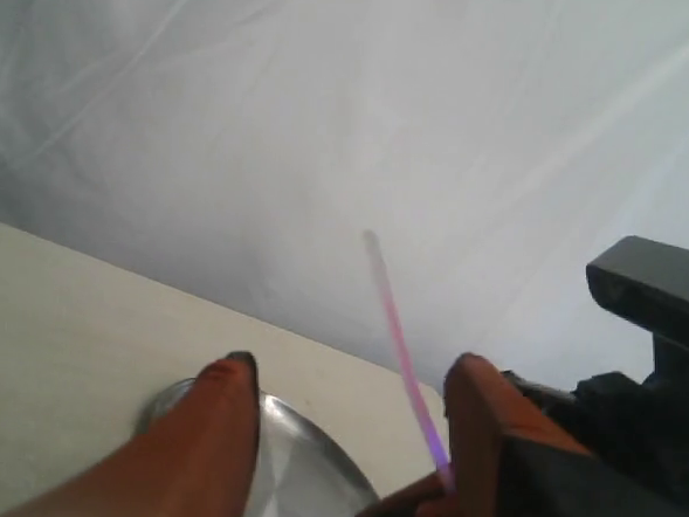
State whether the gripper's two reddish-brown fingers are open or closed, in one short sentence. The gripper's fingers are open, with a gap between them.
What distance separates point x=535, y=216 from the camera (cm)? Roughly is fine. Number only. 113
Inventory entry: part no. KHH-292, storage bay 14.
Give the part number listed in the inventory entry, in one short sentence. The part number is KHH-292.
Distance of the stick near x=406, y=364 from the lens (cm)? Roughly is fine. Number only. 118
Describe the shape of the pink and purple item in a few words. Long, thin and straight
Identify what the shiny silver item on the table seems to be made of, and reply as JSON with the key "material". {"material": "metal"}
What distance is point x=493, y=112 from the camera at (cm)? Roughly is fine. Number only. 100
